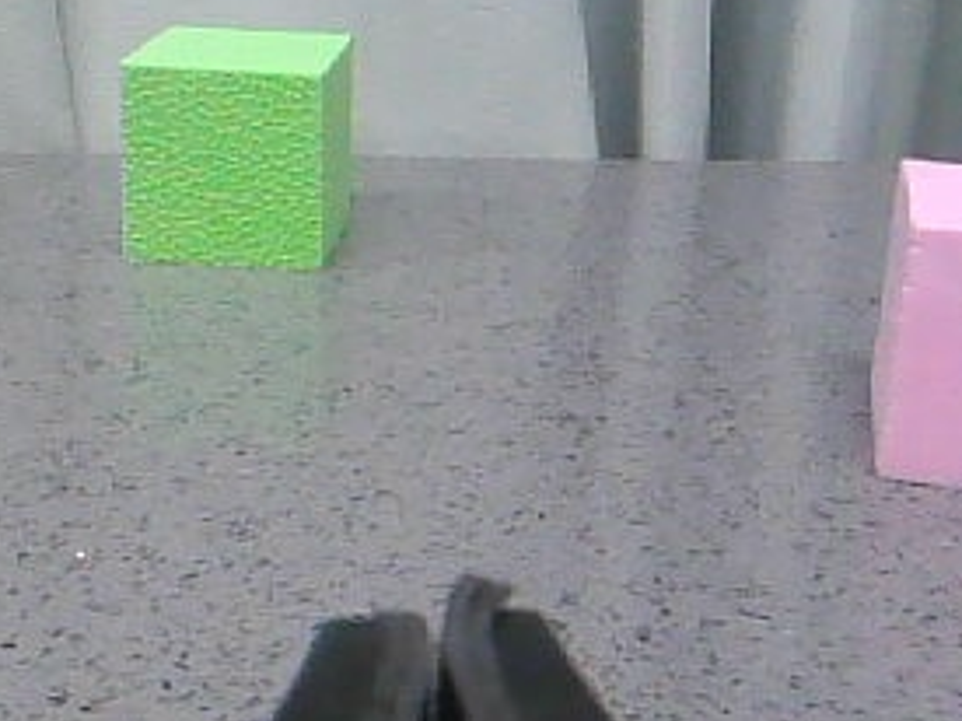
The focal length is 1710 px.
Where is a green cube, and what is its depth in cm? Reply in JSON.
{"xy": [236, 117], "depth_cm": 49.7}
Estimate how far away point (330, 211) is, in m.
0.518
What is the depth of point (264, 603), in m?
0.324
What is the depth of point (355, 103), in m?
0.641
